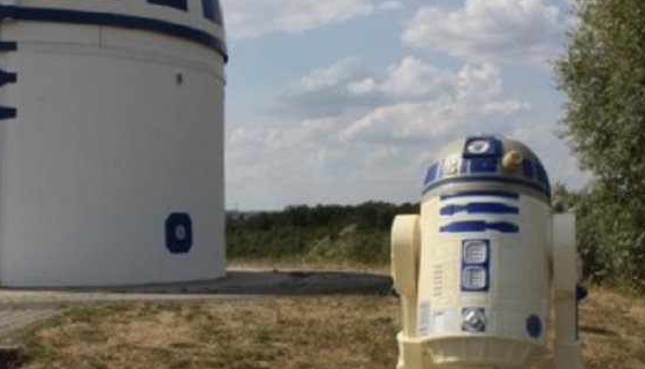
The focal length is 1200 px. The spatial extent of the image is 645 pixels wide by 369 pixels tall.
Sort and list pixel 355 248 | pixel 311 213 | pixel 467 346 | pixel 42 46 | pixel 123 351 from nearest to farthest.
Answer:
1. pixel 467 346
2. pixel 123 351
3. pixel 42 46
4. pixel 355 248
5. pixel 311 213

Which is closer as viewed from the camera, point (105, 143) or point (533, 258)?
point (533, 258)

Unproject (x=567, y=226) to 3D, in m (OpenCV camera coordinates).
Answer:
(1.13, 0.19, 5.64)

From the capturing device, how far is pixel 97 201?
17756 millimetres

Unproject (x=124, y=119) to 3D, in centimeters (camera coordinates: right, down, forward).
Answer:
(-301, -99, 1805)

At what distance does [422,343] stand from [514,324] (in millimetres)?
468

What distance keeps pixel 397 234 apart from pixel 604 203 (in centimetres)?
1538

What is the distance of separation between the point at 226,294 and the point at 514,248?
11.0 meters

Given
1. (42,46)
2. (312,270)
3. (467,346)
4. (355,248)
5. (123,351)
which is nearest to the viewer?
(467,346)

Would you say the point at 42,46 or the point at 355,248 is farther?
the point at 355,248

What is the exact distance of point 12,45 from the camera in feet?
56.5

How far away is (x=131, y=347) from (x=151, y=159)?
8.47 m

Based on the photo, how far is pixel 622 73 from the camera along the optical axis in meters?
19.4

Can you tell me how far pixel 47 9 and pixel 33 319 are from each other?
23.1 ft

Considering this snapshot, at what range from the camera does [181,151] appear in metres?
18.9

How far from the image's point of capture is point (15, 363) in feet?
31.7

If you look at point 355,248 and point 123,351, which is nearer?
point 123,351

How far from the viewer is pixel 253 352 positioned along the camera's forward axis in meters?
10.1

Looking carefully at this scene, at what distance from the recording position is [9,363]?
380 inches

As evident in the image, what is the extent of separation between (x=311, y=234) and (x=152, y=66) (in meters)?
14.8

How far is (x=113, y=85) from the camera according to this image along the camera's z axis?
1795 cm

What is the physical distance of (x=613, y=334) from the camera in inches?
458

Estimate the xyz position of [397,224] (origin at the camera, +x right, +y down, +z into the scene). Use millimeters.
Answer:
(359, 190, 5795)
